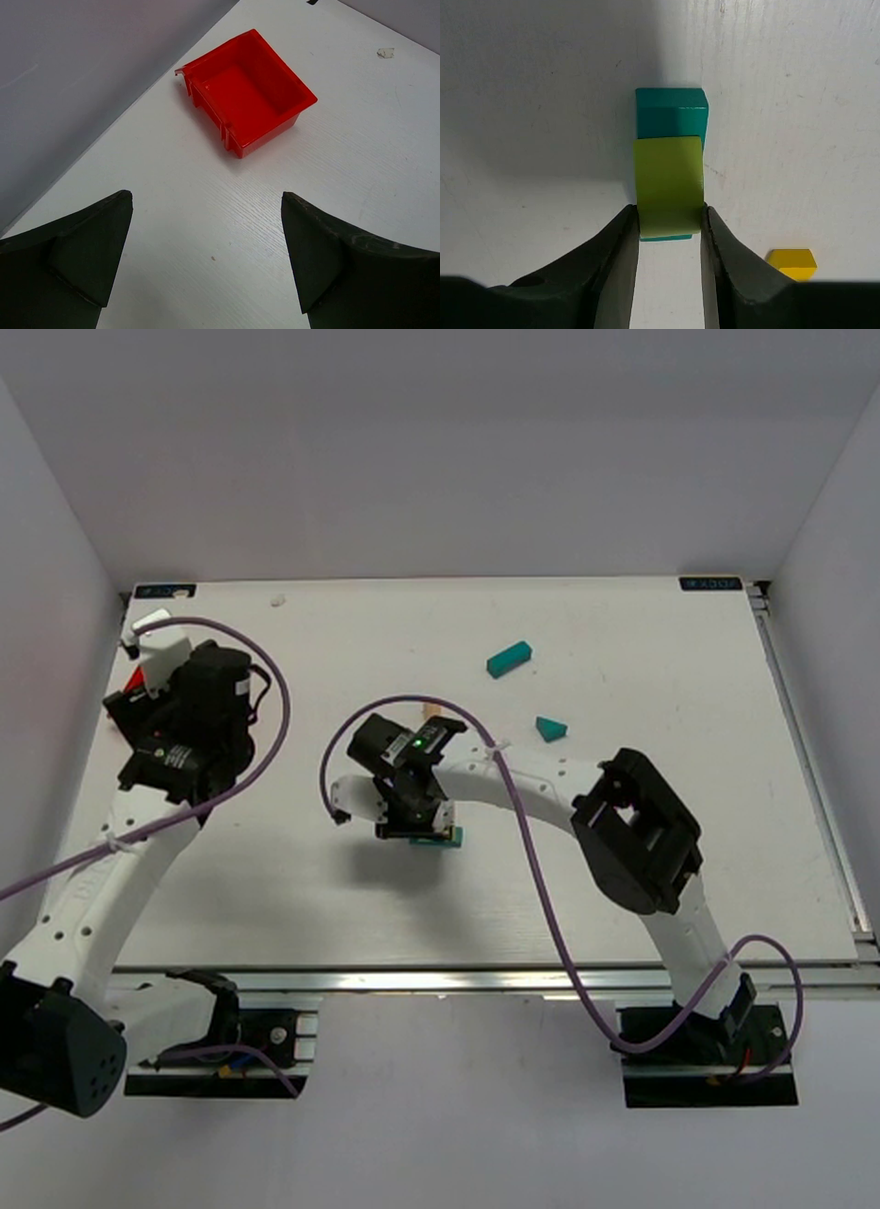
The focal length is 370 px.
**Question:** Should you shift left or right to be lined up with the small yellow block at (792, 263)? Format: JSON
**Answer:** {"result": "right"}

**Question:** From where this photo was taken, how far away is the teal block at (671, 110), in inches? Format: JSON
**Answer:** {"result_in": 5.0}

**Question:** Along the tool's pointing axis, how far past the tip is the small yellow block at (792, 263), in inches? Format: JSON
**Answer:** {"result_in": 0.5}

